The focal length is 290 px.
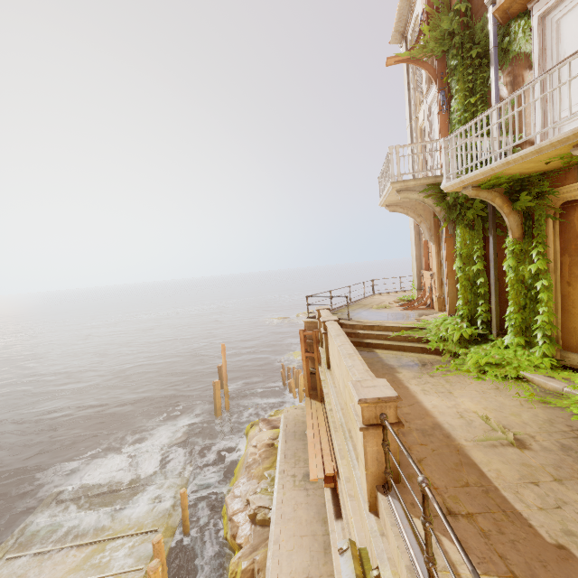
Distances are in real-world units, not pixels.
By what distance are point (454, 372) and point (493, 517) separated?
4.23 metres

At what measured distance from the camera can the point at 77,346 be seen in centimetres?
5441

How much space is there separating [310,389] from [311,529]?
5059 millimetres

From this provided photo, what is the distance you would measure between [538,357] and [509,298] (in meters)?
1.50

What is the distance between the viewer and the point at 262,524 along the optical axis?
33.8 ft

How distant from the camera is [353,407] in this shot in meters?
4.14

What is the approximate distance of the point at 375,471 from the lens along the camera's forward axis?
3748 mm

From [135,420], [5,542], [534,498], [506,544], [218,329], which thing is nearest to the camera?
[506,544]

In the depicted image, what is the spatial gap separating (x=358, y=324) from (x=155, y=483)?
44.3 feet

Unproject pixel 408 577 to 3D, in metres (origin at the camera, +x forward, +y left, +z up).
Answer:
(2.66, -1.10, -2.65)

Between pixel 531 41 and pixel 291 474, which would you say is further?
pixel 291 474

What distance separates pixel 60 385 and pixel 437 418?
41.8 m

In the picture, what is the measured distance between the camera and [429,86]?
11055mm

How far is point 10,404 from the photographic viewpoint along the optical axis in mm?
29359

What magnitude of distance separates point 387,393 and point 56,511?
18267 millimetres

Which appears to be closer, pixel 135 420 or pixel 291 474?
pixel 291 474

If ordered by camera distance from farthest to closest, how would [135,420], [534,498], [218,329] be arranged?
[218,329]
[135,420]
[534,498]

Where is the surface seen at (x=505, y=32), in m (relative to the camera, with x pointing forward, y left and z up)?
(7.16, -5.36, 6.34)

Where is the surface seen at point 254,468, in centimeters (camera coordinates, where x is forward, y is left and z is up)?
(1313, 158, -815)

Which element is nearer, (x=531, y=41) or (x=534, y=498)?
(x=534, y=498)

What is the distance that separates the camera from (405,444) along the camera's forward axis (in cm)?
452

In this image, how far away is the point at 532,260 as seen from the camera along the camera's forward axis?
6.77 metres

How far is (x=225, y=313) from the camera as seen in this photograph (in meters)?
78.9
